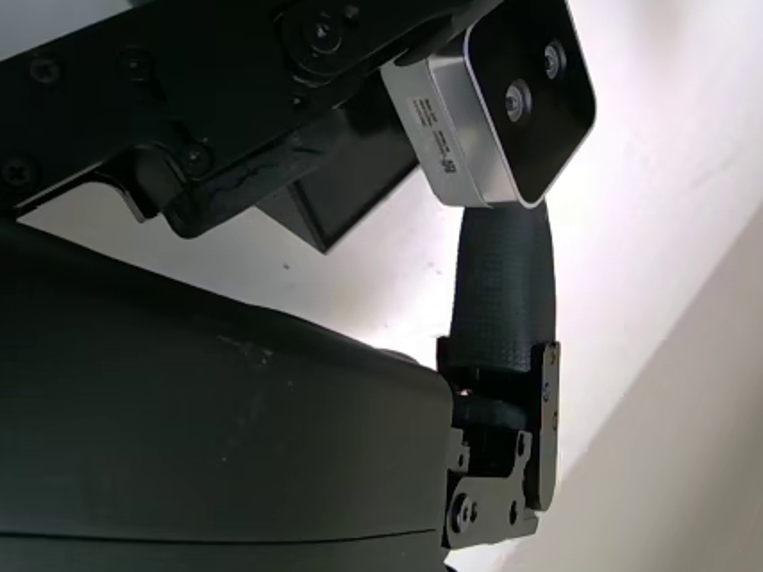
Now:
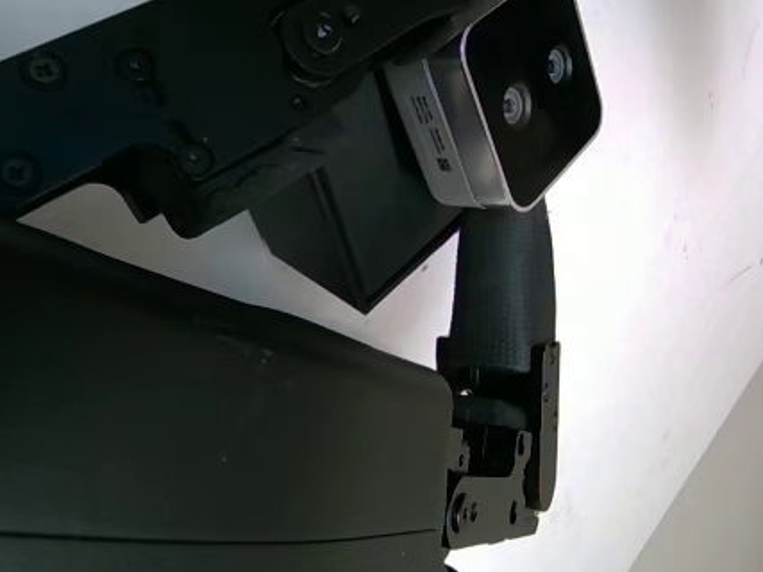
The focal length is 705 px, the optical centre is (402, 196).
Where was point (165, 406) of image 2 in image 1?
on the gripper
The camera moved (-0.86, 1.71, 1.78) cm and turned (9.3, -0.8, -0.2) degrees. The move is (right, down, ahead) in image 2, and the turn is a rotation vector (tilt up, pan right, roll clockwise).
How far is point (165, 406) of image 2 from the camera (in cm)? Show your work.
Match in image 1: it moves with the camera, so can't triangulate
Depth: about 6.1 cm
